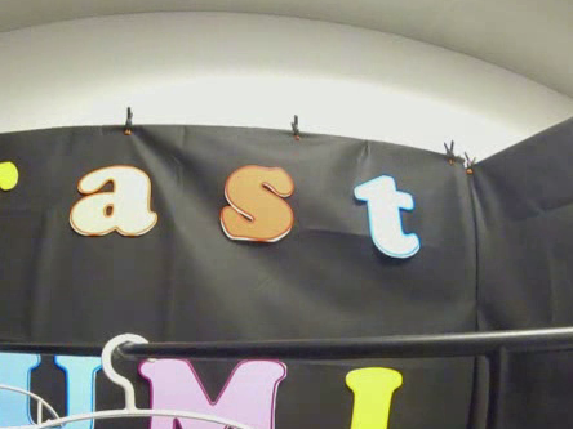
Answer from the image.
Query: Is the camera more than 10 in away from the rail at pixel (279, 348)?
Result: yes
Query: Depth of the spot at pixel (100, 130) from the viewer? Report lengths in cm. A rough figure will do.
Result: 117 cm
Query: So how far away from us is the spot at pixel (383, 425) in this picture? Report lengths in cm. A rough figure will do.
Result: 92 cm
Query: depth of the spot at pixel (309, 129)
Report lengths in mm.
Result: 1433 mm
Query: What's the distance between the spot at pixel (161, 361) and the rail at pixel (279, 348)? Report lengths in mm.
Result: 673 mm
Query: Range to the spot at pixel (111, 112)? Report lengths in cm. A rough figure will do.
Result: 133 cm
